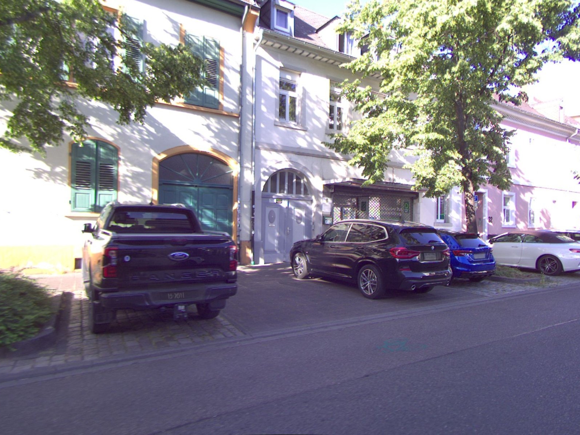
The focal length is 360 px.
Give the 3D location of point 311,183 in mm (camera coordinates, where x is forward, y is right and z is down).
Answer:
(14537, 851, -1319)

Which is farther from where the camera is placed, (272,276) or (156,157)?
(156,157)

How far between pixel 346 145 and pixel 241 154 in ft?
12.3

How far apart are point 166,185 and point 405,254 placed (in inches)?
317

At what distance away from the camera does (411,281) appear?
7.26 m

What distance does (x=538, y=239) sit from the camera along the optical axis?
40.4 feet

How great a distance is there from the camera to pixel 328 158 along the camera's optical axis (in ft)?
48.9

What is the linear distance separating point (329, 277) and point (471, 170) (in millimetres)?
6103

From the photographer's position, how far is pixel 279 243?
14.0m

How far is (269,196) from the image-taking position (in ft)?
45.3

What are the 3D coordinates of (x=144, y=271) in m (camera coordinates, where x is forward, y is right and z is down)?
(4.34, -1.79, 0.63)

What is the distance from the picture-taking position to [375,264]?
299 inches

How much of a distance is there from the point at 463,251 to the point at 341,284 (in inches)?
132

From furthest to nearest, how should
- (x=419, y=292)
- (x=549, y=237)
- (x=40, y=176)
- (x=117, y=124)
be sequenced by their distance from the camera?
(x=549, y=237) → (x=117, y=124) → (x=40, y=176) → (x=419, y=292)

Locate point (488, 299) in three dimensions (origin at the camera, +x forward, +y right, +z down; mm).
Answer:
(7854, 4350, 1723)

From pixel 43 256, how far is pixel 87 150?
309 centimetres

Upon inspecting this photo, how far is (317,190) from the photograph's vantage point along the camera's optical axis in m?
14.6

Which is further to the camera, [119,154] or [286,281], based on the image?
[119,154]

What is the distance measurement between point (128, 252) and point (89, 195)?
24.1 ft

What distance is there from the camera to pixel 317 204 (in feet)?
48.0

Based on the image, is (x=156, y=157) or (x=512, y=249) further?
(x=512, y=249)

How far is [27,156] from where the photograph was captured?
9651mm

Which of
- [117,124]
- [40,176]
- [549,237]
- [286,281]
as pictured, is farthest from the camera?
[549,237]
